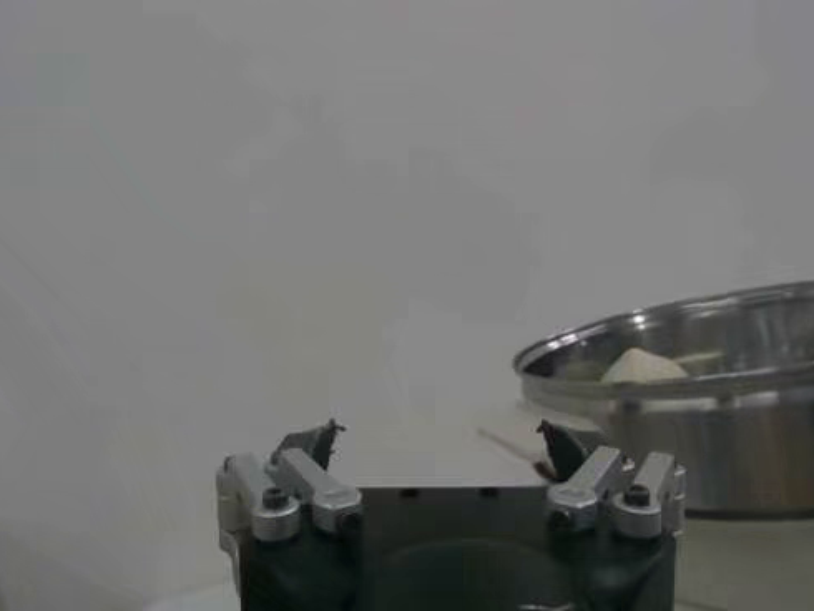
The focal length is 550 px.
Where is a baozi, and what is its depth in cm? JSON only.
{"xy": [643, 364], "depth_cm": 42.9}
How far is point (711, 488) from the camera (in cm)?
26.6
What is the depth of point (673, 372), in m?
0.43
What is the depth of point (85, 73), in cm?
61.6
